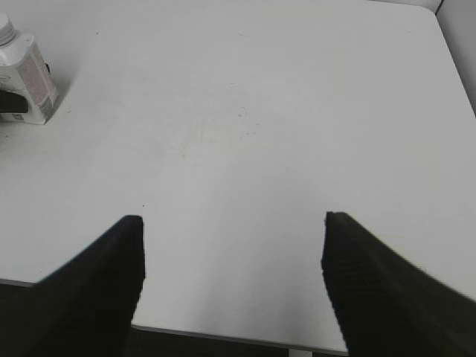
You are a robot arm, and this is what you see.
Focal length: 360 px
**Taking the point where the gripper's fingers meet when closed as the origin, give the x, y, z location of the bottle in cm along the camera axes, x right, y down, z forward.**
(-22.0, -11.6, 26.0)

